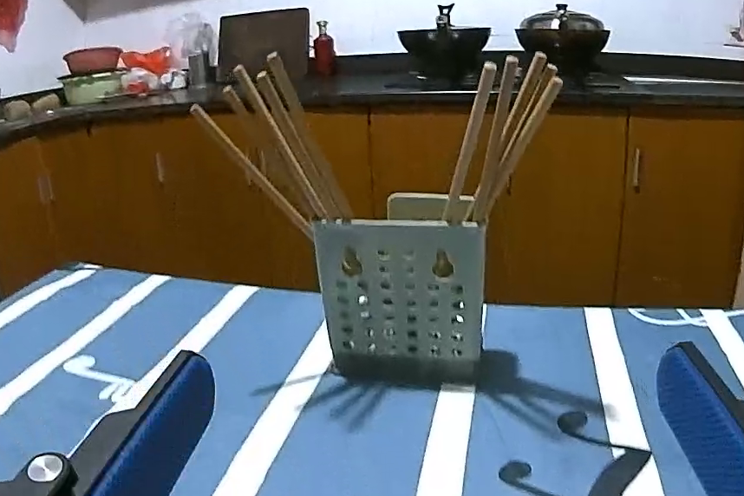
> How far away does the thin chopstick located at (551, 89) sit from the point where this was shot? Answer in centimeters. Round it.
33cm
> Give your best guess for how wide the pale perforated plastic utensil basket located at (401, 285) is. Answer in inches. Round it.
5in
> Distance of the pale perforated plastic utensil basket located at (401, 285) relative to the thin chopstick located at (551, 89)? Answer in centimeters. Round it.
19cm
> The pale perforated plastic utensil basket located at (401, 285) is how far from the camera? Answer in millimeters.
410mm
